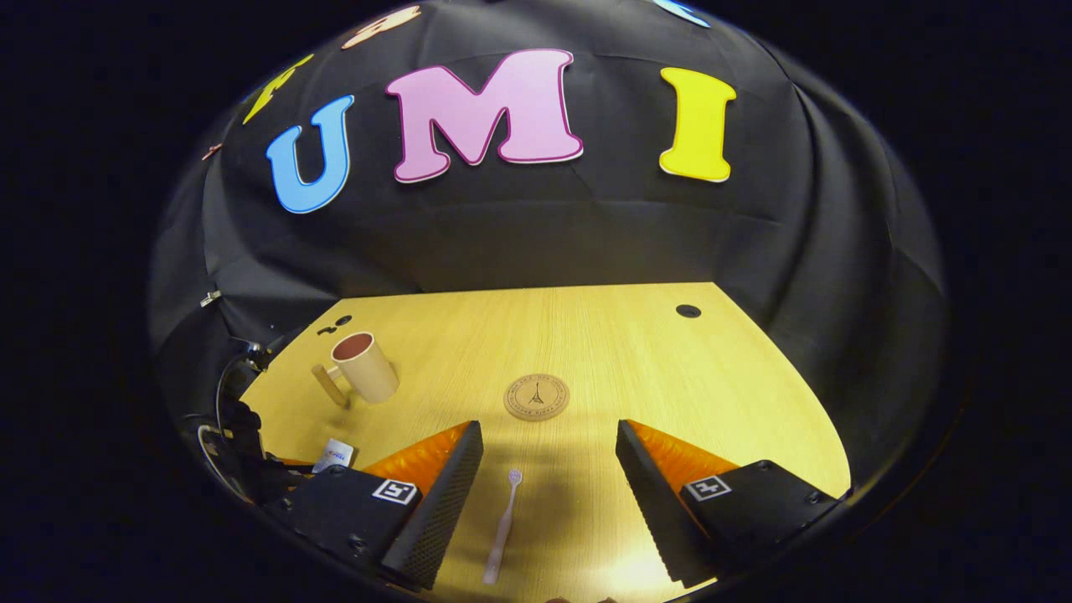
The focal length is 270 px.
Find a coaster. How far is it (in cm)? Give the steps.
Location: (538, 394)
Opposite edges: (504, 397), (569, 397)
Apparent size = 569 - 504 = 65 px
True size ≈ 8.8 cm
Distance = focal length · true size / apparent size = 270 · 8.8 / 65 = 36.6 cm
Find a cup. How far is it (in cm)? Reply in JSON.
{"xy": [363, 365], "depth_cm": 31.0}
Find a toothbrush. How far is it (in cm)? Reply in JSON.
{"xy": [515, 474], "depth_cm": 24.2}
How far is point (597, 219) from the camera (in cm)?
49.9
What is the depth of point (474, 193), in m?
0.468
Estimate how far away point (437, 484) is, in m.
0.080
